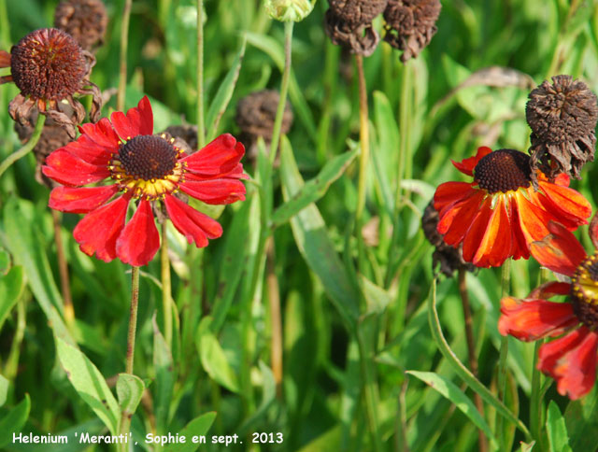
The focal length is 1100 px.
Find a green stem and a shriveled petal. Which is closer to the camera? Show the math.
Green stem: at (283, 93), depth: about 33.1 cm
Shriveled petal: at (534, 318), depth: about 27.5 cm
Comparison: 27.5 < 33.1
Closer: shriveled petal
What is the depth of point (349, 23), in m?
0.334
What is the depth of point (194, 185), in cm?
30.4
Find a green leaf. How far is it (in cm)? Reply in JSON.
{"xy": [318, 241], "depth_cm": 37.2}
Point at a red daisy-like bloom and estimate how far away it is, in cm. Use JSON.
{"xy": [140, 185], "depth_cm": 29.9}
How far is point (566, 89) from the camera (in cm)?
28.7
